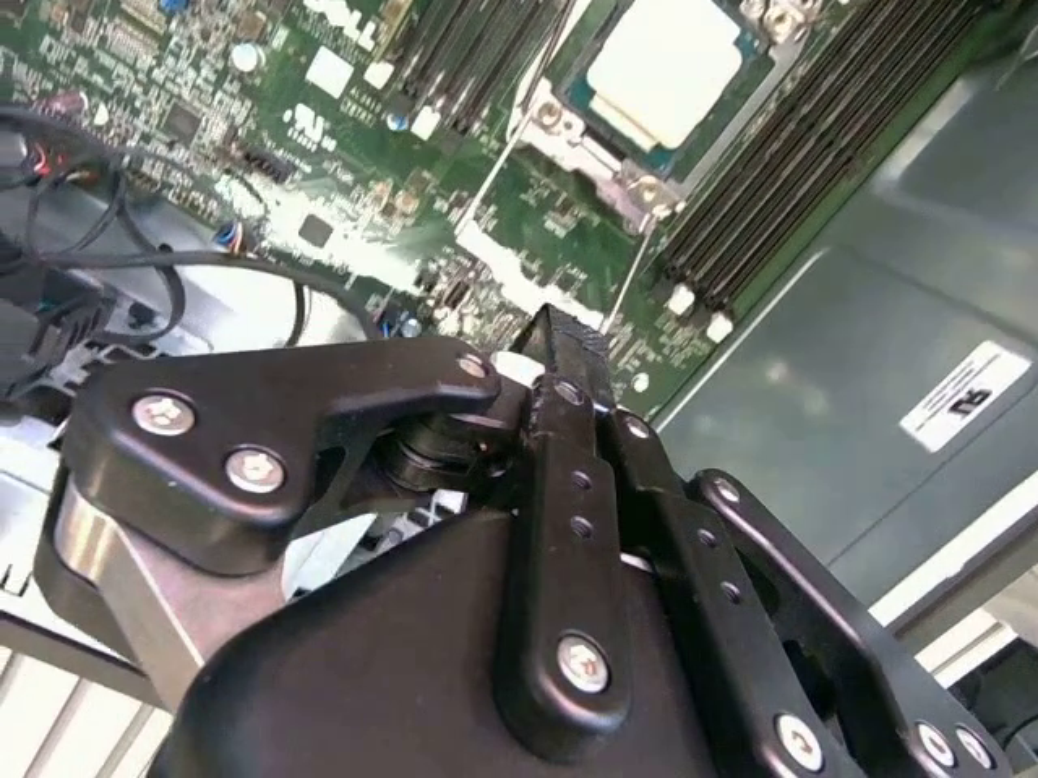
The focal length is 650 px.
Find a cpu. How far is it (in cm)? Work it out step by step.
Pixel: (665, 67)
Edge pixels: (614, 30), (714, 101)
Apparent span = sqrt((714 - 614)^2 + (101 - 30)^2) = 123 px
Actual span ≈ 4.3 cm
Depth = focal length * actual span / apparent span = 650 * 4.3 / 123 = 22.7 cm
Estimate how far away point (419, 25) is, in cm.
21.9
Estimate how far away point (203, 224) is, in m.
0.251
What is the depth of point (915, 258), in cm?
20.6
